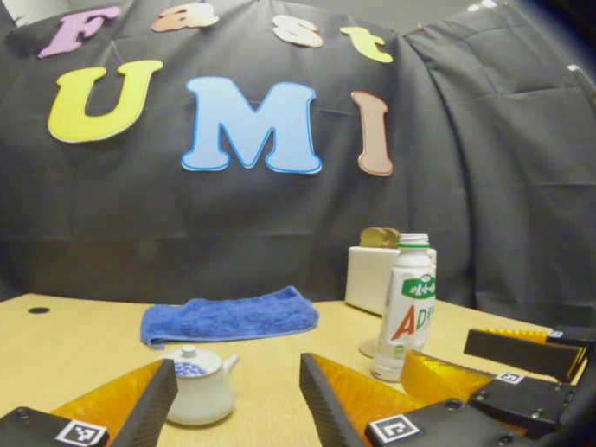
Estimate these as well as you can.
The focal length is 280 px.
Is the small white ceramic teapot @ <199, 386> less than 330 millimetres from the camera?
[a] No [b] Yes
[b] Yes
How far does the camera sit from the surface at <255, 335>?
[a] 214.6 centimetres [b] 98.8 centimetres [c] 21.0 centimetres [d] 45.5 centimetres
[d] 45.5 centimetres
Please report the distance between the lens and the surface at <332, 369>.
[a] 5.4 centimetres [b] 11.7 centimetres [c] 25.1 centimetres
[b] 11.7 centimetres
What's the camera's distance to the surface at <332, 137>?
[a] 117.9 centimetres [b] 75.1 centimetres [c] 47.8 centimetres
[b] 75.1 centimetres
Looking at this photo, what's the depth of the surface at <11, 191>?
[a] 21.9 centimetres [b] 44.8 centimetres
[b] 44.8 centimetres
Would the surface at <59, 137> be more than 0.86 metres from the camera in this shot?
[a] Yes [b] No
[b] No
